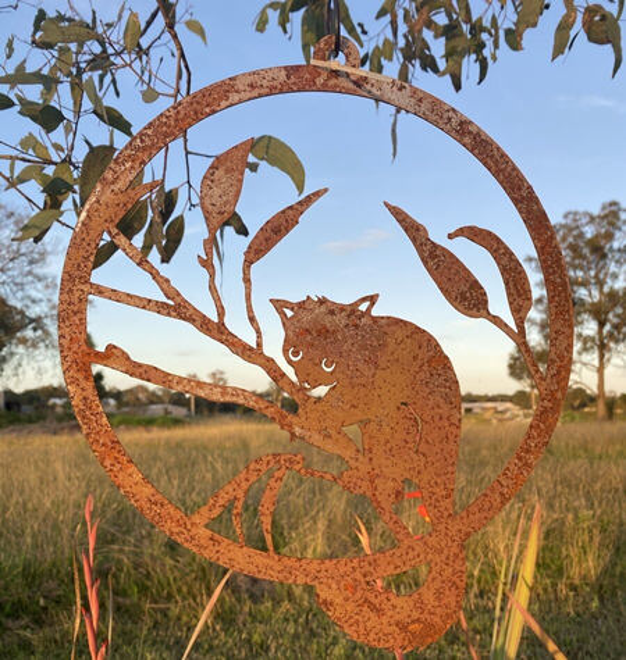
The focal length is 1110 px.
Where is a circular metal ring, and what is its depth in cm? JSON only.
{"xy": [113, 213], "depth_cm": 85.7}
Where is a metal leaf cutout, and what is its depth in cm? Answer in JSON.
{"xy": [444, 268], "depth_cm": 87.8}
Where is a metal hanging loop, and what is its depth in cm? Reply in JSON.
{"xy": [344, 47], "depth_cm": 88.9}
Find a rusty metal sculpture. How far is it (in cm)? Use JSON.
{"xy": [334, 359], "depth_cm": 84.2}
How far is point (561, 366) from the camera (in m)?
0.860
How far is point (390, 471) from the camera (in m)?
0.853
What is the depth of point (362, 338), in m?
0.849
